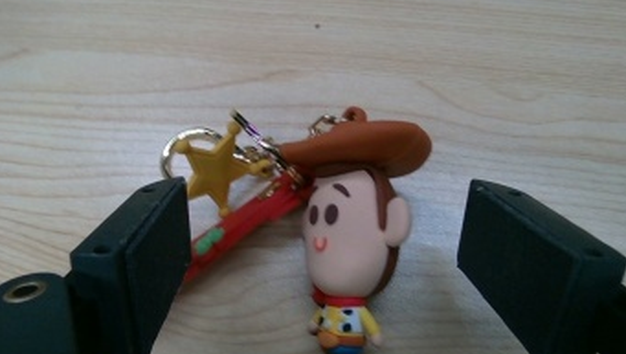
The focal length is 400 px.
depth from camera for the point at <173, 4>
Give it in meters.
~0.17 m
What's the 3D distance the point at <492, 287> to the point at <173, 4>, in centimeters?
~16 cm
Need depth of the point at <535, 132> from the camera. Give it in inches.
~5 in
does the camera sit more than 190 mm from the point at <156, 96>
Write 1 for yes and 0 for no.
0
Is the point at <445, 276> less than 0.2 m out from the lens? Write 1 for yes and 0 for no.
1
